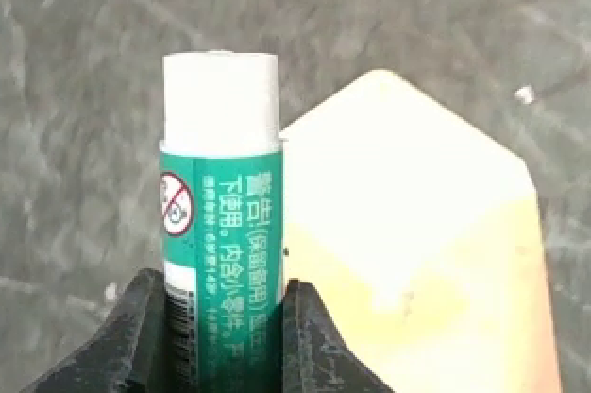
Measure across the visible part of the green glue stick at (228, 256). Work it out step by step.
Actual size ~ 1.8 cm
Edge pixels: (163, 256), (282, 256)
Apparent size = 282 - 163 = 119 px
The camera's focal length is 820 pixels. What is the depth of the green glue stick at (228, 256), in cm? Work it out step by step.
Depth = focal length * actual size / apparent size = 820 * 1.8 / 119 = 12.4 cm
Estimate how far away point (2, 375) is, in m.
0.395
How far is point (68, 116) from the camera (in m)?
0.445
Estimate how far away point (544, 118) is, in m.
0.440
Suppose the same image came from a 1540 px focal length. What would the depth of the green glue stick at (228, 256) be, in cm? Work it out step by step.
Depth = focal length * actual size / apparent size = 1540 * 1.8 / 119 = 23.3 cm
